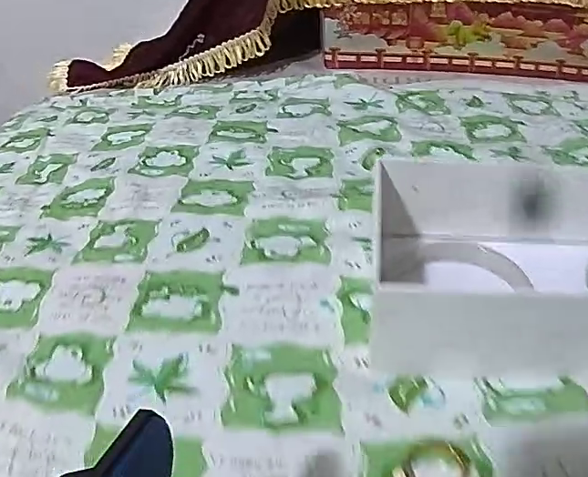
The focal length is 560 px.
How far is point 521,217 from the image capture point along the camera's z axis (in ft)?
0.869

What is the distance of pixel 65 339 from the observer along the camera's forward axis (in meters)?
0.234

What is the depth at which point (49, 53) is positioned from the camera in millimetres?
825

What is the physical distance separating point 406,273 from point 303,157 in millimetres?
139

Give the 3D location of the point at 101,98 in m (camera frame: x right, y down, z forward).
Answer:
(-0.186, -0.132, 0.503)

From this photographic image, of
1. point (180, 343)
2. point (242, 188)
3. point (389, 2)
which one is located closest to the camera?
point (180, 343)

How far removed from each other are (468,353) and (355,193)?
0.142 m

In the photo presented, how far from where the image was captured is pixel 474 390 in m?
0.199

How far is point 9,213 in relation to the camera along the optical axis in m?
0.335

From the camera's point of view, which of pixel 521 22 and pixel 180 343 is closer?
pixel 180 343

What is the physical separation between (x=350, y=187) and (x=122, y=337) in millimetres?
163

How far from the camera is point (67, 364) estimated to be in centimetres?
22.1

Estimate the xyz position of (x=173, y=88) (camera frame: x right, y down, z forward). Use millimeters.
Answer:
(-116, -140, 510)

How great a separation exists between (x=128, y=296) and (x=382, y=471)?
0.475 ft

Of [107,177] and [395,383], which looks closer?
[395,383]

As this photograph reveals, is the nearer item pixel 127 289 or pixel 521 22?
pixel 127 289

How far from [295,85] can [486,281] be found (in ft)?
0.969

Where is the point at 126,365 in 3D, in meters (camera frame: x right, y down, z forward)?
(-0.070, 0.051, 0.219)

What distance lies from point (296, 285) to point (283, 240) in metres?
0.036

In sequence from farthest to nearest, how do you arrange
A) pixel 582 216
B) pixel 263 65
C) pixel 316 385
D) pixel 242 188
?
pixel 263 65 → pixel 242 188 → pixel 582 216 → pixel 316 385

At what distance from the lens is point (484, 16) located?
0.503 meters

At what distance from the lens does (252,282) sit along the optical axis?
0.260m

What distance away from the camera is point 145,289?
26.1 cm
